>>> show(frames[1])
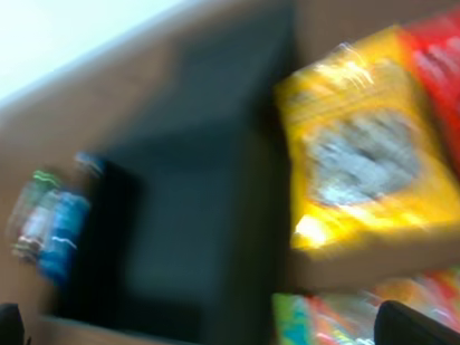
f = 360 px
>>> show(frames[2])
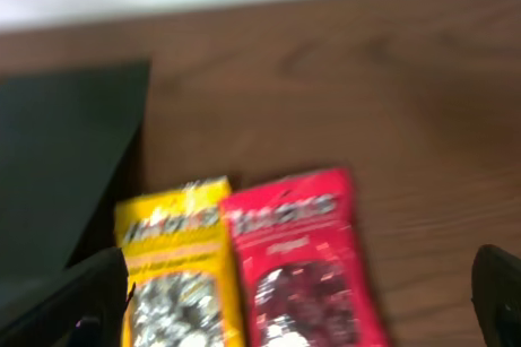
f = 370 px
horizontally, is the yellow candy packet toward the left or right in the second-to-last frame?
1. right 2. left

1. right

